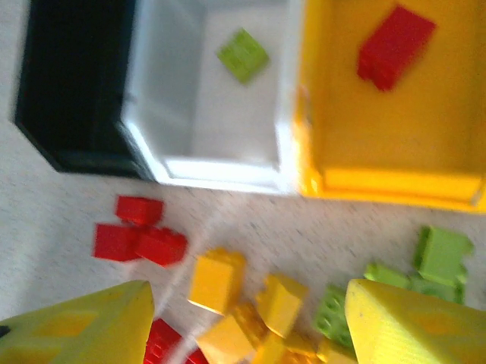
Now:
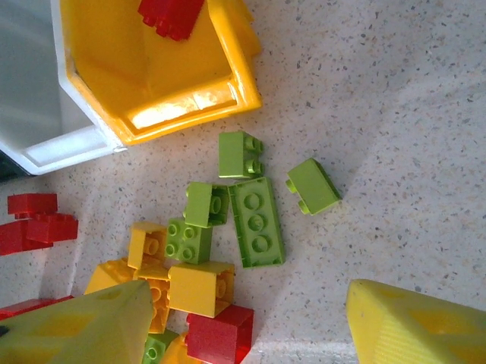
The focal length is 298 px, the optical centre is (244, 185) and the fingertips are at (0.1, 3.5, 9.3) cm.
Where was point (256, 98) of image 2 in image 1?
out of view
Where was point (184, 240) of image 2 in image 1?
[339, 317]
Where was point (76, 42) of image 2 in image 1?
[313, 81]
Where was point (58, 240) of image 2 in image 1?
[164, 259]
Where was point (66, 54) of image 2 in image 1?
[300, 95]
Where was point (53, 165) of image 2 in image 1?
[189, 182]
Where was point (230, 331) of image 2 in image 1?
out of view
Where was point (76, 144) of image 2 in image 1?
[235, 174]
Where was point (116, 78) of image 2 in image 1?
[318, 122]
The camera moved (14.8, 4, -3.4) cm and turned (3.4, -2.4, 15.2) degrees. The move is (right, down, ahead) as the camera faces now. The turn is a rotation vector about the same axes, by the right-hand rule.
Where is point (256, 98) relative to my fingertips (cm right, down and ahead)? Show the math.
Same point in image 1: out of view, so can't triangulate
Estimated depth: about 19.8 cm
Right of the camera = (x - centre x) * depth / focal length = (256 - 244) * 19.8 / 298 = 0.8 cm
Down from the camera = (y - centre y) * depth / focal length = (98 - 185) * 19.8 / 298 = -5.8 cm
Offset = (right, down, depth) - fingertips = (0.8, -5.8, 19.8) - (0.1, 3.5, 9.3) = (0.7, -9.3, 10.5) cm
Between the fingers? no
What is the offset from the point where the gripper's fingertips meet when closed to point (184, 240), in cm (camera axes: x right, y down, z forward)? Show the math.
Same point in image 1: (339, 317)
Lens distortion: small
Without the rotation = (339, 317) rotated by (-3.4, 2.4, -15.2) degrees = (391, 308)
Parallax in x = 391 - 184 = 207 px
Pixels from centre = 391 - 244 = 147 px
Depth = (focal length * move right - pixels from centre * move ahead) / parallax = (298 * 14.8 - 147 * (-3.4)) / 207 = (4410.4 - (-499.8)) / 207 = 4910.2 / 207 = 23.7 cm
Right of the camera = (x - centre x) * depth / focal length = (184 - 244) * 23.7 / 298 = -4.8 cm
Down from the camera = (y - centre y) * depth / focal length = (240 - 185) * 23.7 / 298 = 4.4 cm
Offset = (right, down, depth) - fingertips = (-4.8, 4.4, 23.7) - (0.1, 3.5, 9.3) = (-4.9, 0.9, 14.4) cm
Between the fingers? no
